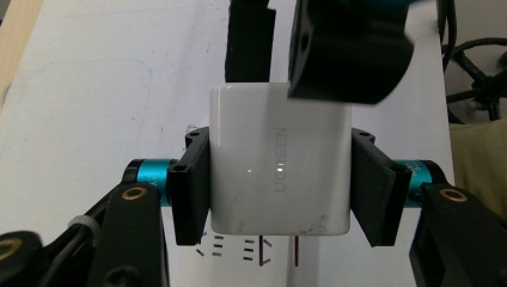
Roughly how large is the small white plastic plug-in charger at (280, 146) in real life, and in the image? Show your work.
Real size: about 5.2 cm
Edge pixels: (280, 84), (280, 234)
Size in pixels = 234 - 84 = 150 px
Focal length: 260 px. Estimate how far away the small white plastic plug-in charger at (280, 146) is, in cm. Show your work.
Distance = focal length * real size / size in pixels = 260 * 5.2 / 150 = 9.0 cm
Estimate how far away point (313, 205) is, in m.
0.09
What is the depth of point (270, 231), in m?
0.09
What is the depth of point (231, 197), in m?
0.09
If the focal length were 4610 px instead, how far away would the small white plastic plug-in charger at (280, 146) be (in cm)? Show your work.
Distance = focal length * real size / size in pixels = 4610 * 5.2 / 150 = 159.8 cm
